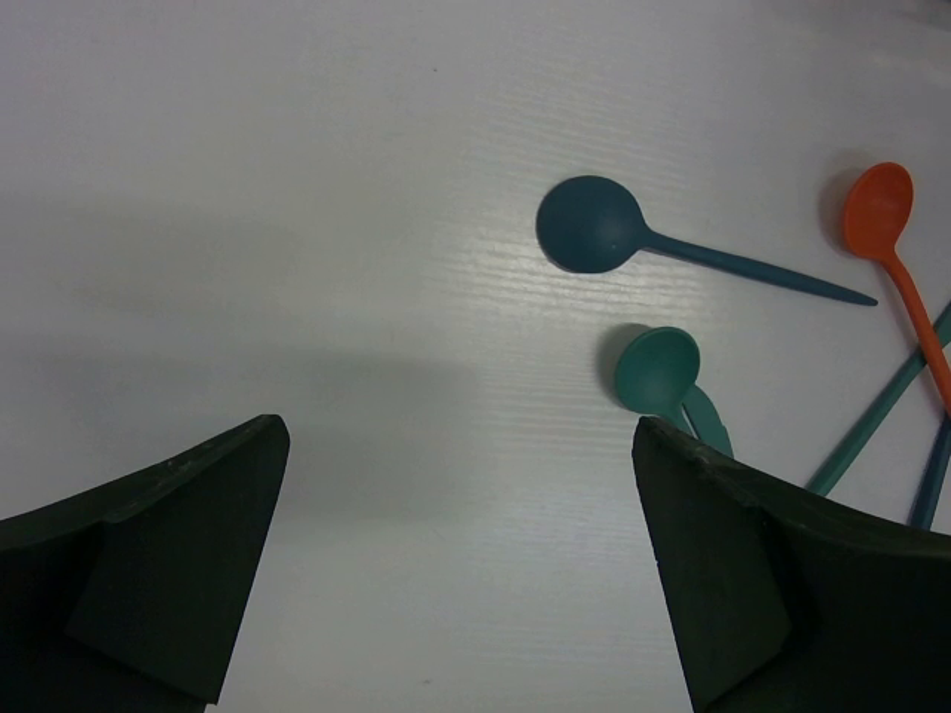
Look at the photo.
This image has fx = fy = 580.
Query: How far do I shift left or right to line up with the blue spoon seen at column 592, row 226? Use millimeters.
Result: right: 53 mm
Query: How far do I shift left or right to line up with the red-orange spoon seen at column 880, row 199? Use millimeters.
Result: right: 190 mm
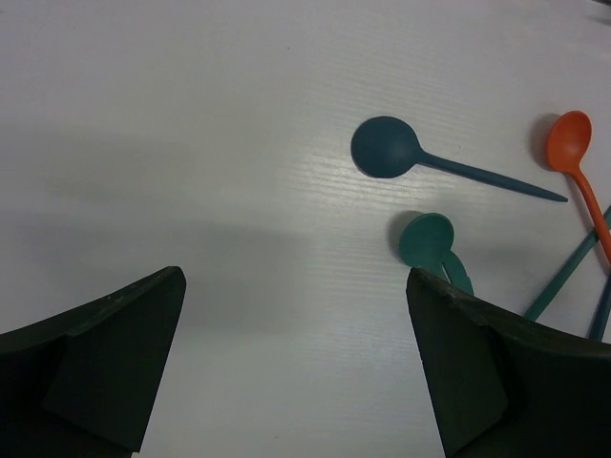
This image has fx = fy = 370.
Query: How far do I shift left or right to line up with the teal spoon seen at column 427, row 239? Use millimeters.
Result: right: 89 mm
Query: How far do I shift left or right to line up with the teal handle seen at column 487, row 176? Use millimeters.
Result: right: 135 mm
